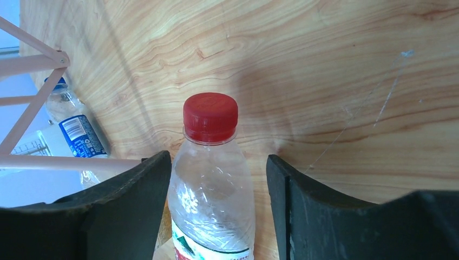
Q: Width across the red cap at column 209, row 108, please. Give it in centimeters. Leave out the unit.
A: 2.9
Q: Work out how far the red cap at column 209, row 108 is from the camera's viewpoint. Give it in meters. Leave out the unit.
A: 0.124
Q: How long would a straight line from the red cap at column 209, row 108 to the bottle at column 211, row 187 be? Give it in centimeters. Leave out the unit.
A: 4.8
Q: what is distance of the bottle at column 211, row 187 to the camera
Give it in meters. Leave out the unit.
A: 0.138
